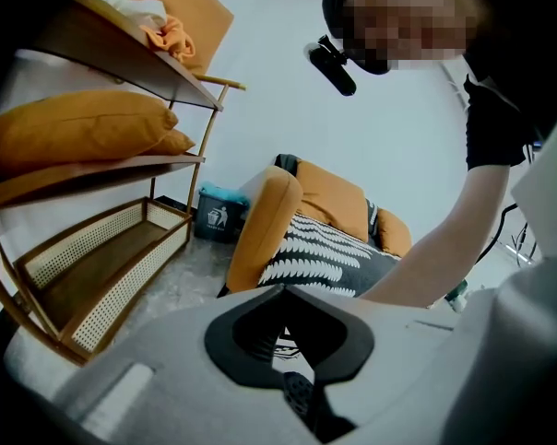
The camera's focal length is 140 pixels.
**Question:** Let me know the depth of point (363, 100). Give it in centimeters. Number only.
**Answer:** 71.9

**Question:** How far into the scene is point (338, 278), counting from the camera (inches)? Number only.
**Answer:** 13.6

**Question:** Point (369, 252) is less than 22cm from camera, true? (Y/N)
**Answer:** N

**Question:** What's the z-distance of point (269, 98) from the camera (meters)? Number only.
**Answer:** 0.684

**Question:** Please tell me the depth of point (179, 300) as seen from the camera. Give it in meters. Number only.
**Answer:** 0.422

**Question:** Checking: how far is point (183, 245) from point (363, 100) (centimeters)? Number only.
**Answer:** 151.7

